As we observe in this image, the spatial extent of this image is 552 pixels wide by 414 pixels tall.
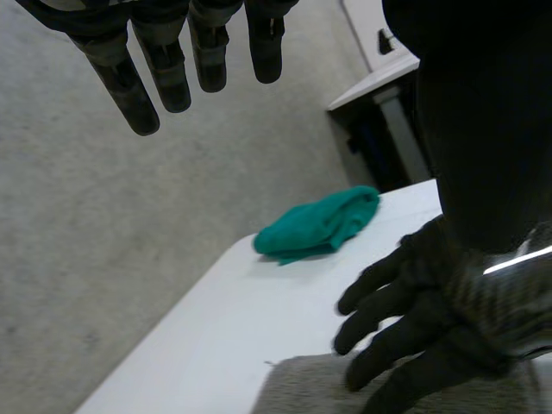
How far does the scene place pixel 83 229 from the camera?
63.1cm

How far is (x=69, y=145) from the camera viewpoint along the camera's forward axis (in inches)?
25.64

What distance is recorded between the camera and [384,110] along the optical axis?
1.572 m

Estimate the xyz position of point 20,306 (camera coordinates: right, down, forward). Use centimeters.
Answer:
(-40.2, 15.2, 52.6)

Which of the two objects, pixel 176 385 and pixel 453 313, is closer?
pixel 453 313

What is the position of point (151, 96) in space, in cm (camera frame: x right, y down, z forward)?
(-31.2, -28.3, 83.9)

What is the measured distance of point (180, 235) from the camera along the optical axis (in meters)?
0.803

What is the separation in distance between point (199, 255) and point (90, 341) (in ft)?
0.995

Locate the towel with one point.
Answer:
(302, 388)

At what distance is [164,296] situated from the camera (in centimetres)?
72.8

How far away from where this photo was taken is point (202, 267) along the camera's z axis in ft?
2.723

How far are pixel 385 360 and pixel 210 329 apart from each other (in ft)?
1.366

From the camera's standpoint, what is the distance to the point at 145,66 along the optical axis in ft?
2.768

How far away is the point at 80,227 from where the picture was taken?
0.628 metres

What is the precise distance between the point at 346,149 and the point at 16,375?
156.7 cm

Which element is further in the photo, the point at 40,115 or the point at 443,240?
the point at 40,115

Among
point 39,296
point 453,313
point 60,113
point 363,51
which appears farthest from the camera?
point 363,51

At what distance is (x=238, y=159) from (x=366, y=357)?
89.5 cm
